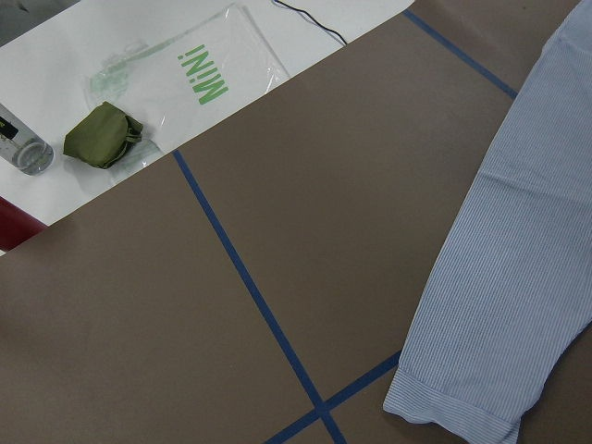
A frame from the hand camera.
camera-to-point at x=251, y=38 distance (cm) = 84
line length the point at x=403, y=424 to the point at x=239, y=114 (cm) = 45
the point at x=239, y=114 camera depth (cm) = 62
